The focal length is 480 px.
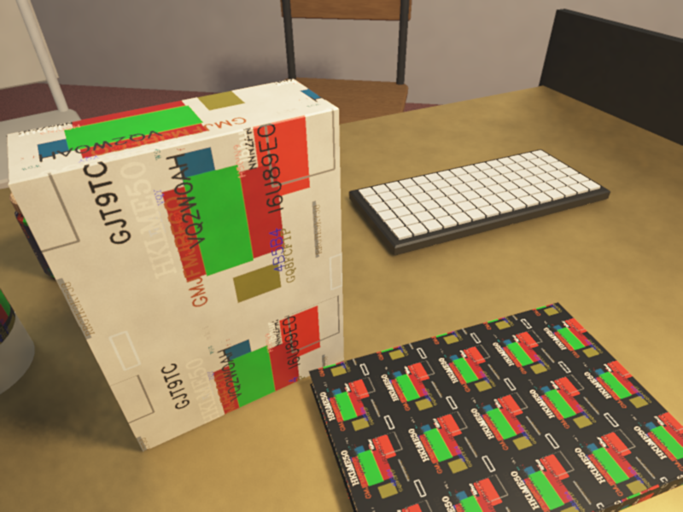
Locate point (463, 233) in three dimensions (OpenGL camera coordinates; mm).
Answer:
(138, 26, -545)

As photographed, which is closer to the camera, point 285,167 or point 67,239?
point 67,239

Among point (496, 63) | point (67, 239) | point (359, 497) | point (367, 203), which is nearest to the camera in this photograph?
point (67, 239)

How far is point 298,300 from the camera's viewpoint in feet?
1.133

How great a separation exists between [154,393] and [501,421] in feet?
0.797

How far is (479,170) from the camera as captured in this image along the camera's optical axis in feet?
2.121

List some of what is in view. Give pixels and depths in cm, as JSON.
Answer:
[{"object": "keyboard", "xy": [472, 199], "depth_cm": 58.7}, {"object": "box", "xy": [194, 246], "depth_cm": 27.8}]

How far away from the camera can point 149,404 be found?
32.8 cm

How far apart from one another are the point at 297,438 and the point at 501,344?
18.3cm

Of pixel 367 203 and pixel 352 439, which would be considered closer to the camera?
pixel 352 439

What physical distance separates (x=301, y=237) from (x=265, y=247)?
0.082ft

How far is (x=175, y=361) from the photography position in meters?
0.318

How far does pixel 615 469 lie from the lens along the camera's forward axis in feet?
1.037

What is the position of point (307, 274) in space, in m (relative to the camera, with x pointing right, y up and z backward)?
(-0.024, -0.013, -0.336)

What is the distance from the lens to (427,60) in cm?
258.3

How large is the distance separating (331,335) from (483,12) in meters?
2.486

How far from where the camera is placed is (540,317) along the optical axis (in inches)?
16.75

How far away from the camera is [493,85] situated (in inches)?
102.31
